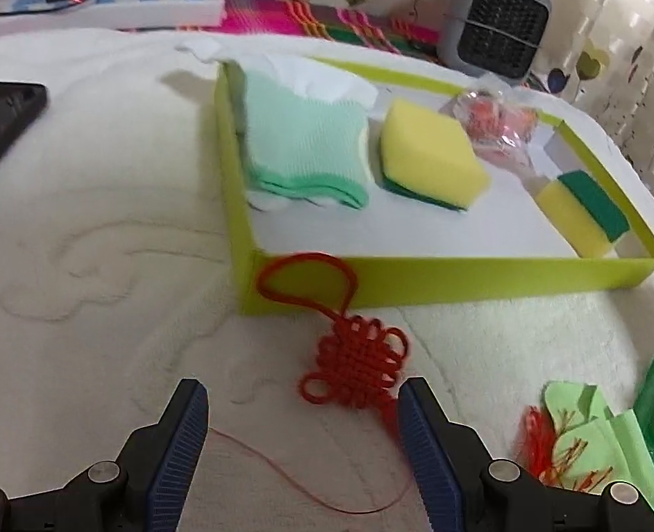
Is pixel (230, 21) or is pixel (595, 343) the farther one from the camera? pixel (230, 21)
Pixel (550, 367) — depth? approximately 18.3 centimeters
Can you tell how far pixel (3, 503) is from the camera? approximately 5.5 centimeters
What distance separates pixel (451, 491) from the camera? approximately 7.2 centimeters
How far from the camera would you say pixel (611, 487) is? approximately 6.3 centimeters
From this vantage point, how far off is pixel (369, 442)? approximately 13.9 centimeters
